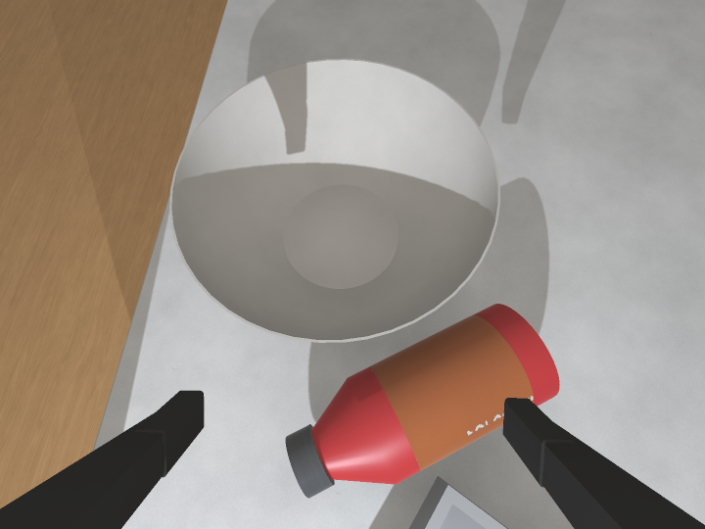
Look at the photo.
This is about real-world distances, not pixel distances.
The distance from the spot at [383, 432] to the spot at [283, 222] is 15.5 cm.
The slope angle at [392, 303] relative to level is 50°.
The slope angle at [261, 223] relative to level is 45°.
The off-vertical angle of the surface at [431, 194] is 40°.
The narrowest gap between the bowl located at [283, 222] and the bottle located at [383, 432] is 1.6 cm.
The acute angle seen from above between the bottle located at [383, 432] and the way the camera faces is 69°.
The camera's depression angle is 68°.
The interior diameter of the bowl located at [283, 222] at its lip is 17.0 cm.
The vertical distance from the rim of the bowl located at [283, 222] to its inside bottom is 6.7 cm.
